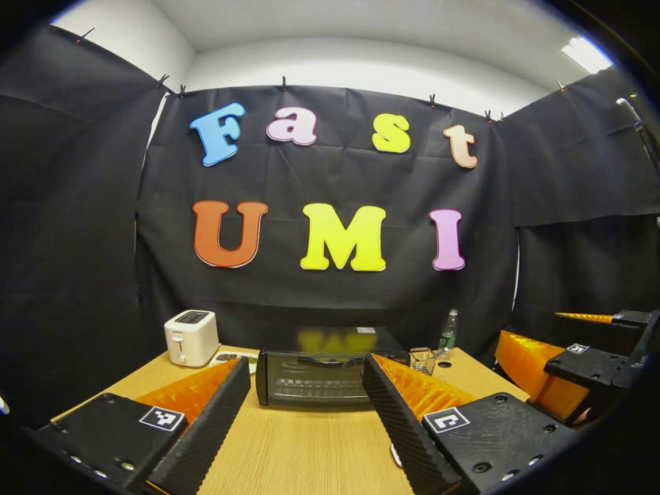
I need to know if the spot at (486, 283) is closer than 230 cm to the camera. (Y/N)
Y.
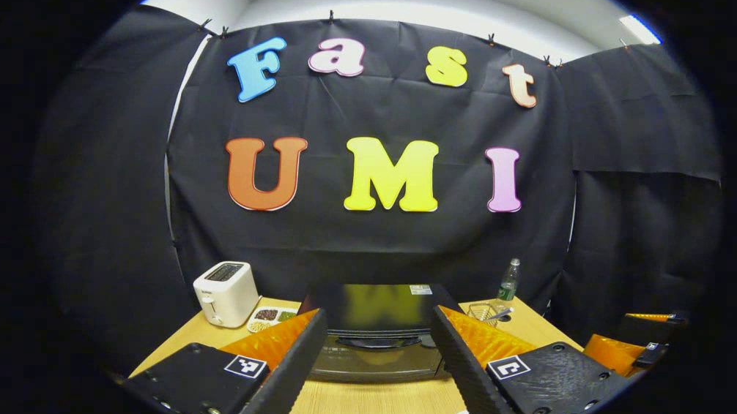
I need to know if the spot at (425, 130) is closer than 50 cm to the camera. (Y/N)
N.
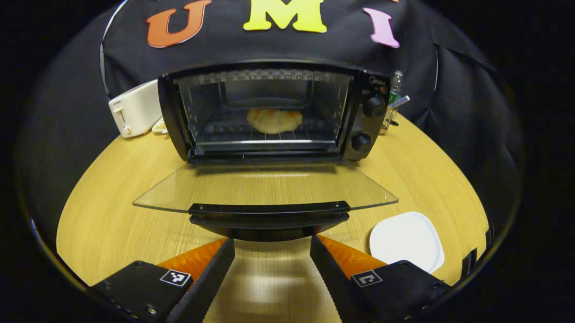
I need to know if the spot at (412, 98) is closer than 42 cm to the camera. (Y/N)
N.
